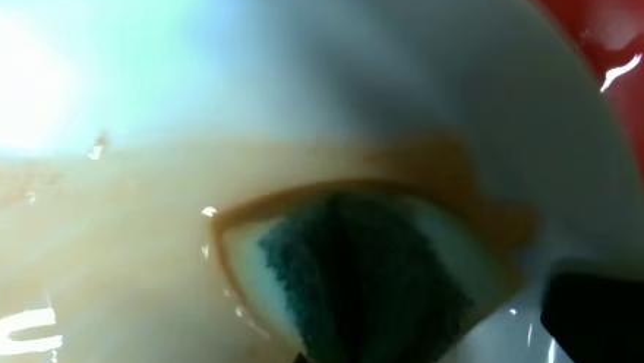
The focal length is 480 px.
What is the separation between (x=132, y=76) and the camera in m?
0.07

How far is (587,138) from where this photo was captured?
9.1 cm

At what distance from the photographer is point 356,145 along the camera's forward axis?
0.270 ft

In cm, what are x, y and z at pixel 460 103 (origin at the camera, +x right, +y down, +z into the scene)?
(2.4, -1.4, 8.1)

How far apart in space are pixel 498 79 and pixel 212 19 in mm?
48

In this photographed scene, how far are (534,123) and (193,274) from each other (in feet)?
0.22

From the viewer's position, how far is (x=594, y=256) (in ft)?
0.31

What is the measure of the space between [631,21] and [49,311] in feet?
0.40

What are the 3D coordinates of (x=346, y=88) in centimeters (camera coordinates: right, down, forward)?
(0.4, -1.5, 7.9)

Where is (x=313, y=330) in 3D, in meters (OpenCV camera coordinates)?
(-0.001, 0.025, 0.079)

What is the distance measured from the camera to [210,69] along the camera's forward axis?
74 millimetres

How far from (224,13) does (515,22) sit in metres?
0.05

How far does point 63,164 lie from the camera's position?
0.243 ft

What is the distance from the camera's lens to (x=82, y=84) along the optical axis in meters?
0.07

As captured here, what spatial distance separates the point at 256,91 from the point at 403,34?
0.03 metres

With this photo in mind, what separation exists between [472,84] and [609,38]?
1.54 inches

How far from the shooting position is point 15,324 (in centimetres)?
8.0

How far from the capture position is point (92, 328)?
83 mm
